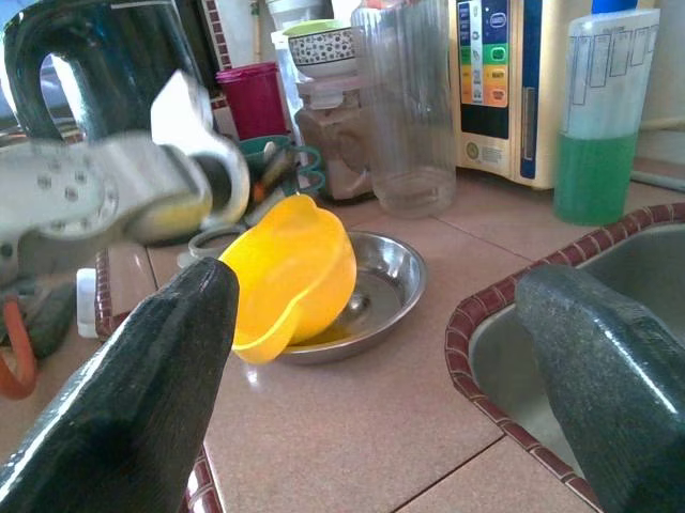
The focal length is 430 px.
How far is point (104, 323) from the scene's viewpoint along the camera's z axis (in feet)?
1.288

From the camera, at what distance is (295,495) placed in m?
0.216

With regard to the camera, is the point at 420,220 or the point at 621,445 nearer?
the point at 621,445

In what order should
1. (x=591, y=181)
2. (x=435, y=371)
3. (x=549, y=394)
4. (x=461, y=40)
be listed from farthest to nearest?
(x=461, y=40) > (x=591, y=181) > (x=435, y=371) > (x=549, y=394)

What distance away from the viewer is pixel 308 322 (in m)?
0.276

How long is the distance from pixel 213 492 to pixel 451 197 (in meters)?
0.363

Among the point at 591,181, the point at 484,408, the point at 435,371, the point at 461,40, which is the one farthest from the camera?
the point at 461,40

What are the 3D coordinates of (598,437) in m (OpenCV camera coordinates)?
(0.043, 0.032, 0.072)

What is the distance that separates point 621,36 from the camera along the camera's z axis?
0.321 meters

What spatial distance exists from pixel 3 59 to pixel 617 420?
0.502 m

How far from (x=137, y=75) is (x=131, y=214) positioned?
287 millimetres

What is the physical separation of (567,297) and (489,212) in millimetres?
398

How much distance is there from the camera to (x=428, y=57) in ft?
1.328

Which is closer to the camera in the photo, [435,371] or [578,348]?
[578,348]

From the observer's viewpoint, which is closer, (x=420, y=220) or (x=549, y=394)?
(x=549, y=394)

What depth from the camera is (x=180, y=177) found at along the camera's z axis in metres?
0.256

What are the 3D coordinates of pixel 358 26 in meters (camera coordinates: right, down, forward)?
(0.015, -0.217, 0.413)

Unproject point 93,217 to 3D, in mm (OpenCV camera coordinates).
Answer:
(-125, -17, 215)

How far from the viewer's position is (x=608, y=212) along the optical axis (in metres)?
0.389

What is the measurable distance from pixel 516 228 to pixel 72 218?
369mm

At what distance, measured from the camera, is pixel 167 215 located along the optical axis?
0.253 meters

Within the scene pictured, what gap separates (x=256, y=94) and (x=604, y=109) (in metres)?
0.557

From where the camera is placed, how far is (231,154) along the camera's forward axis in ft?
0.915
